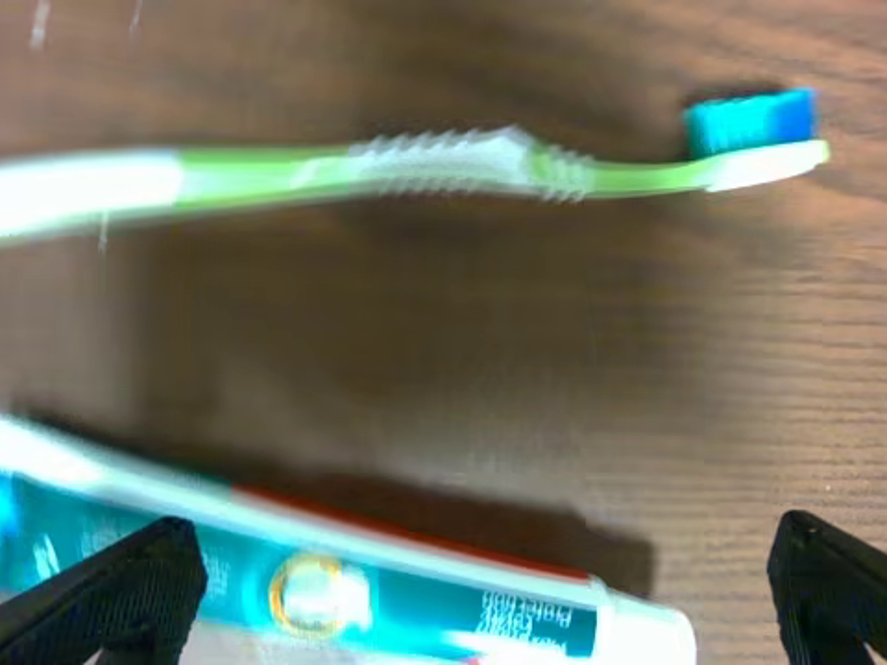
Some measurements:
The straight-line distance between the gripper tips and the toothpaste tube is 4 cm.
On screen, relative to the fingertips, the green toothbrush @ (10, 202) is higher.
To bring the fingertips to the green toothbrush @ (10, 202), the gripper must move 9 cm to the left, 4 cm up and 5 cm forward.
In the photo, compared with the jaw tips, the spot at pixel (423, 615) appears lower.
